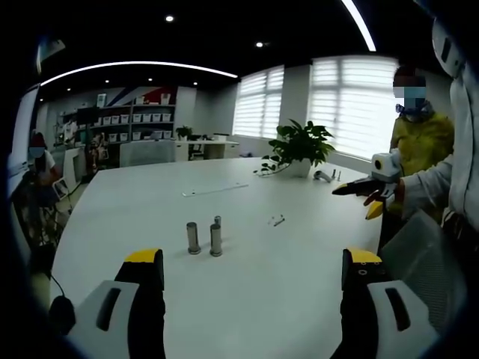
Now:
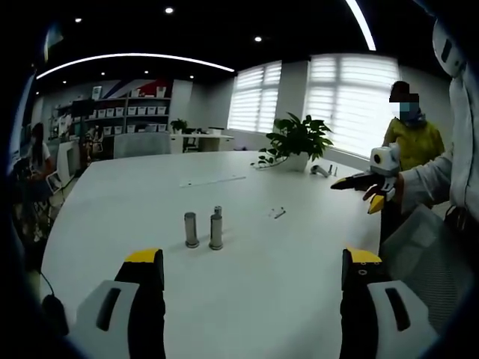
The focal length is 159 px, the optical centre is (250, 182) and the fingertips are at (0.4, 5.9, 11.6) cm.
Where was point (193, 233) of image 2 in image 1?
[195, 241]
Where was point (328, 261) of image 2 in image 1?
[329, 267]
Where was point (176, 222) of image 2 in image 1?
[178, 229]
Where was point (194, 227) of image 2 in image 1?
[196, 236]
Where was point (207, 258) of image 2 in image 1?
[209, 264]
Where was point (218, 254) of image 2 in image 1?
[220, 260]
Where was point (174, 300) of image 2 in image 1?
[177, 304]
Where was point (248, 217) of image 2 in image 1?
[248, 225]
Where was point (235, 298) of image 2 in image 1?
[232, 301]
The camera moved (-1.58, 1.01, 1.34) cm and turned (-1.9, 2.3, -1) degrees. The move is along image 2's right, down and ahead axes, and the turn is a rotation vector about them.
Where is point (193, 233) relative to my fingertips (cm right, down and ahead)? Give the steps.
Match in image 1: (195, 241)
Lens distortion: small
With the camera's turn undone = (195, 241) rotated by (1.9, -2.3, 1) degrees = (187, 235)
Disparity in x = 187 − 193 = -6 px, too small to triangulate
Estimated depth ≈ 24.7 cm
Right of the camera ≈ -9.6 cm
Down from the camera ≈ 8.7 cm
From the fingertips = (right, down, depth) − fingertips = (-9.6, 8.7, 24.7) − (0.4, 5.9, 11.6) = (-10.0, 2.8, 13.1) cm
Is that point where the fingertips would close? no
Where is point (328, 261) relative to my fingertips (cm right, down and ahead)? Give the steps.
Match in image 1: (329, 267)
Lens distortion: too large to triangulate
Estimated depth ≈ 25.1 cm
Right of the camera ≈ 15.1 cm
Down from the camera ≈ 15.3 cm
From the fingertips = (right, down, depth) − fingertips = (15.1, 15.3, 25.1) − (0.4, 5.9, 11.6) = (14.7, 9.4, 13.5) cm
Is that point where the fingertips would close? no
